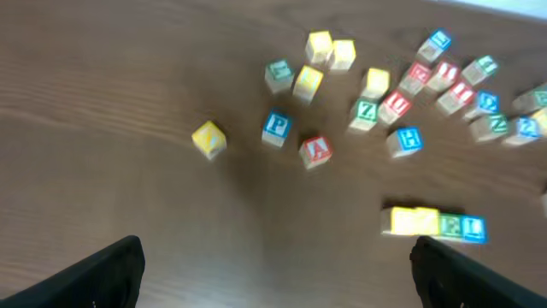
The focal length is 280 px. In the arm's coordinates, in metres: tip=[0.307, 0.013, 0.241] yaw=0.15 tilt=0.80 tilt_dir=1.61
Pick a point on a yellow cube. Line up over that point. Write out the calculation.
Yellow cube: pixel (320, 39)
Where the gripper would land: (249, 252)
Offset right in the picture ≈ 0.090 m
Offset up in the picture ≈ 0.290 m
Picture right, in the arm's axes = (cos(yaw), sin(yaw)) = (cos(0.15), sin(0.15)) = (0.989, 0.149)
Picture up, in the arm's axes = (-sin(yaw), cos(yaw)) = (-0.149, 0.989)
Move = offset right × picture right + offset up × picture up = 0.090 × (0.989, 0.149) + 0.290 × (-0.149, 0.989) = (0.046, 0.300) m
Goal = tip + move = (0.307, 0.013) + (0.046, 0.300) = (0.353, 0.313) m
Length of the move = √(0.046² + 0.300²) = 0.304 m
Lined up before moving (within 0.02 m)? 0.304 ≥ 0.02, so no
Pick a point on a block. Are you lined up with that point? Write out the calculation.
Block: pixel (208, 137)
Where the gripper would land: (249, 252)
Offset right in the picture ≈ -0.055 m
Offset up in the picture ≈ 0.132 m
Picture right, in the arm's axes = (cos(yaw), sin(yaw)) = (cos(0.15), sin(0.15)) = (0.989, 0.149)
Picture up, in the arm's axes = (-sin(yaw), cos(yaw)) = (-0.149, 0.989)
Move = offset right × picture right + offset up × picture up = -0.055 × (0.989, 0.149) + 0.132 × (-0.149, 0.989) = (-0.074, 0.122) m
Goal = tip + move = (0.307, 0.013) + (-0.074, 0.122) = (0.233, 0.135) m
Length of the move = √((-0.074)² + 0.122²) = 0.143 m
Lined up (within 0.02 m)? 0.143 ≥ 0.02, so no
